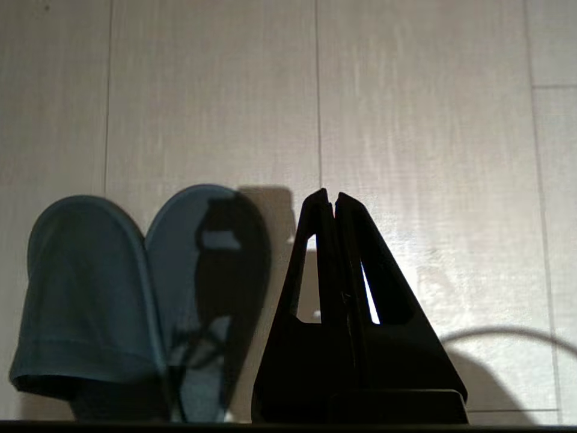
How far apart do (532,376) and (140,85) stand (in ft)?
1.417

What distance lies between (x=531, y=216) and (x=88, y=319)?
364 millimetres

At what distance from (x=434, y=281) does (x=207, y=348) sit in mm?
198

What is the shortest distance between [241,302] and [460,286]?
0.187 m

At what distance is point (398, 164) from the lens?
34.3 centimetres

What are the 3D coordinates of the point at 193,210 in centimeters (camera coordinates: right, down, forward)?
(-8.1, -0.5, 33.3)

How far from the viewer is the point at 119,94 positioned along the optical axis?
36.5 cm

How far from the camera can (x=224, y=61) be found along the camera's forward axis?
0.362 meters

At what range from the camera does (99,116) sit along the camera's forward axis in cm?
36.4

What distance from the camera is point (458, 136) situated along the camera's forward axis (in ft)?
1.123

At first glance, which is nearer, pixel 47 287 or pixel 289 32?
pixel 47 287

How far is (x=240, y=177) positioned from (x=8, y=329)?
0.802 feet

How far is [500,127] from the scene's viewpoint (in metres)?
0.341

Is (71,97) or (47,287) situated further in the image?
(71,97)

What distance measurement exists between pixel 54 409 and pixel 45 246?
0.145m

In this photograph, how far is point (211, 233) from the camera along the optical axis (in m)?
0.325

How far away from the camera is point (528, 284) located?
0.325 m

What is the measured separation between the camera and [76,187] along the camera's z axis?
357mm

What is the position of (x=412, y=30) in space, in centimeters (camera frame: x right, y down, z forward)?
(11.5, -17.2, 35.4)

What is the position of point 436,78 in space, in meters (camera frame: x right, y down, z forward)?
(0.135, -0.126, 0.349)
